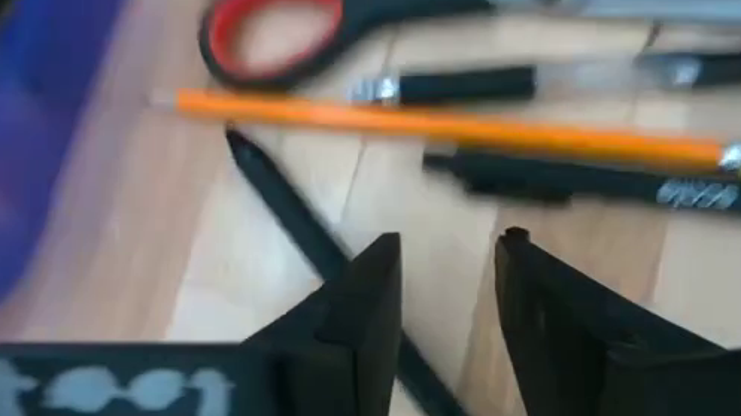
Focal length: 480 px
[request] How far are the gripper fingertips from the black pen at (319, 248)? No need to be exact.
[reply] 2 inches.
